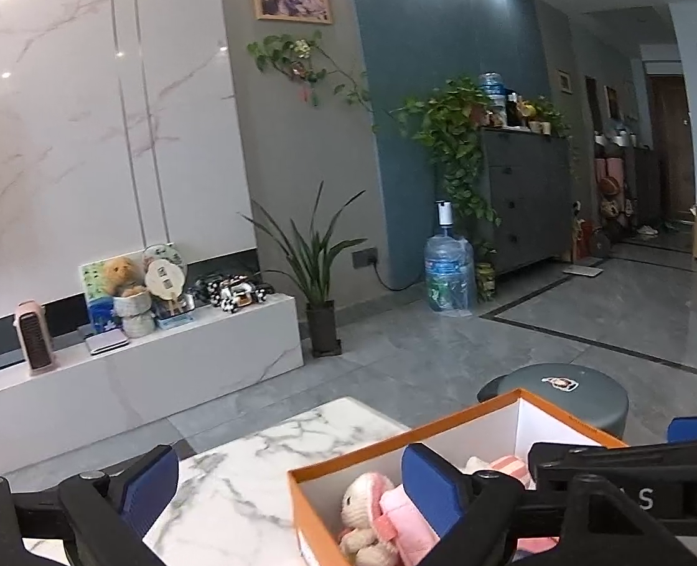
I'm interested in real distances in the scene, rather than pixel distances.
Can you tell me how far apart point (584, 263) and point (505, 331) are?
5.239 feet

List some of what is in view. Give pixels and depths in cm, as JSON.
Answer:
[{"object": "white marble table", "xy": [239, 474], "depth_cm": 56.6}, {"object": "box", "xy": [383, 464], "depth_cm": 43.0}]

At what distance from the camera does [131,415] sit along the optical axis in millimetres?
1449

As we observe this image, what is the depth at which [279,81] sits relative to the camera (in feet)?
6.532

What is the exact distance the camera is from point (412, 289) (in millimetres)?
2622

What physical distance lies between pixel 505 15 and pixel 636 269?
2134mm

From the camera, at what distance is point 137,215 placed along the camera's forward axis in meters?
1.645

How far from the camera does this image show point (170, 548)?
1.398 feet

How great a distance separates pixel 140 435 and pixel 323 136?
155.0 cm

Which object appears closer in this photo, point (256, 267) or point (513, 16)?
point (256, 267)

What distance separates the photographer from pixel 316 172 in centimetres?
216.5

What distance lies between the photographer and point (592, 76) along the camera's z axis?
4107 millimetres

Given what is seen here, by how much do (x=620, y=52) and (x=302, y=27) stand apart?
16.325 ft

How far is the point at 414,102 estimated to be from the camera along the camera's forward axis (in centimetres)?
230.7

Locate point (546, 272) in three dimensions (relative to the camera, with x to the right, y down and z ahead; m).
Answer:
(1.360, -0.101, 3.003)

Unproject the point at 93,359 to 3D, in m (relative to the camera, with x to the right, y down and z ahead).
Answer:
(-0.836, 0.236, 1.355)

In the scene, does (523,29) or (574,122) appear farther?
(574,122)

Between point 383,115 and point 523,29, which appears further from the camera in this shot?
point 523,29
